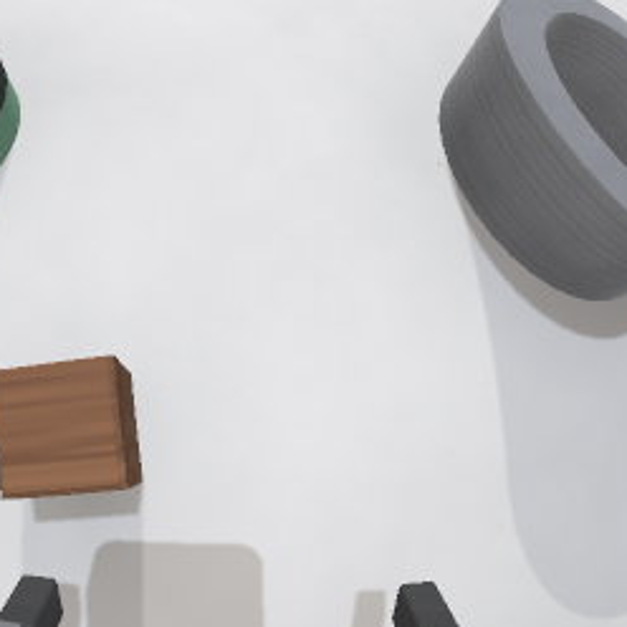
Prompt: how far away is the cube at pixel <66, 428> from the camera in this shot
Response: 8.8 centimeters.

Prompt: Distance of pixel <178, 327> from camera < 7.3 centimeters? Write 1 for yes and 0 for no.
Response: 0

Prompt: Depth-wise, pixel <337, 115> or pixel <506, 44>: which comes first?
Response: Pixel <506, 44>.

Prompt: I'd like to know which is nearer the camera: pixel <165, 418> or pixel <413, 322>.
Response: Pixel <165, 418>.

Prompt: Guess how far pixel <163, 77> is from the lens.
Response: 14.9 centimeters.

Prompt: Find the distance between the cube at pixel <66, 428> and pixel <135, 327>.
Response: 4.1 centimeters.

